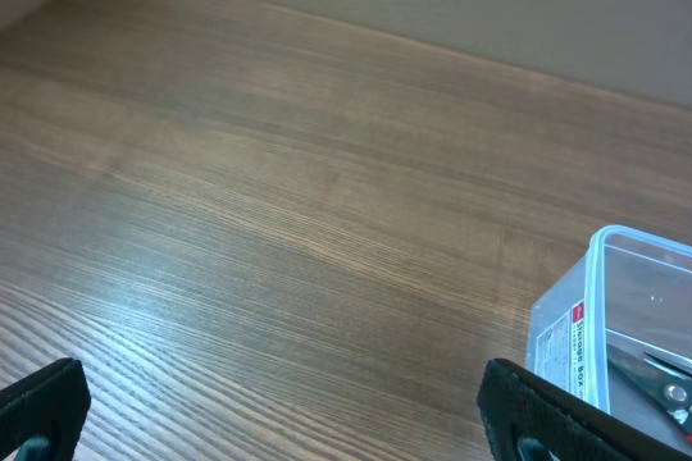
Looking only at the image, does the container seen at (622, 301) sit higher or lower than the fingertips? higher
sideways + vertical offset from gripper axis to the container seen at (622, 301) right 25.4cm, down 11.3cm
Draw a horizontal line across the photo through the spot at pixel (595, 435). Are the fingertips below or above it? above
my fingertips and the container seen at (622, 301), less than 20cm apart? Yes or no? no
